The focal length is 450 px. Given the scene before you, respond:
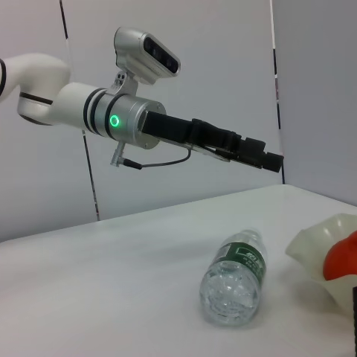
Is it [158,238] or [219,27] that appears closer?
[158,238]

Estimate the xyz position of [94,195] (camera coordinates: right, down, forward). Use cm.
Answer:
(-16.6, 3.3, 89.4)

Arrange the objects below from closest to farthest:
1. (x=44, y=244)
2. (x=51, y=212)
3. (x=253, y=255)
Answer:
(x=253, y=255), (x=44, y=244), (x=51, y=212)

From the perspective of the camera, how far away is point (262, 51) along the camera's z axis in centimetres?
92.0

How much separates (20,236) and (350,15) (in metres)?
0.691

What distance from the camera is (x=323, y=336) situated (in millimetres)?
414

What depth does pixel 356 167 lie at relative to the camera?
0.753m

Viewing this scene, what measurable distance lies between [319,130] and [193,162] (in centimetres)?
25.5

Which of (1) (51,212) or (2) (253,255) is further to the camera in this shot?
(1) (51,212)

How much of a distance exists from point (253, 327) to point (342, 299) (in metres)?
0.089

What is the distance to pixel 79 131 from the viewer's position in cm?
86.2

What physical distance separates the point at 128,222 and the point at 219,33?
0.411m

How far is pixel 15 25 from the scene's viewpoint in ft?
2.610

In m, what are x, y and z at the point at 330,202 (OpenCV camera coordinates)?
(0.273, 0.043, 0.807)

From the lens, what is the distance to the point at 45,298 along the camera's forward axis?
56.6cm

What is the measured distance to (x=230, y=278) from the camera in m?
0.439

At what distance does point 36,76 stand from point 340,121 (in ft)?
1.646

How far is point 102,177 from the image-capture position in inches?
35.05

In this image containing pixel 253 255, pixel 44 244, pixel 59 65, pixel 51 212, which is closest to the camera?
pixel 253 255

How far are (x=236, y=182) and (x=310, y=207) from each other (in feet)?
0.661

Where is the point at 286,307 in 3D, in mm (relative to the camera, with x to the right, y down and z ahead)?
(112, 135, 471)

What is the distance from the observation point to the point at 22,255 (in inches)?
28.69

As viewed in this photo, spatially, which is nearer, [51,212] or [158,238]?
[158,238]
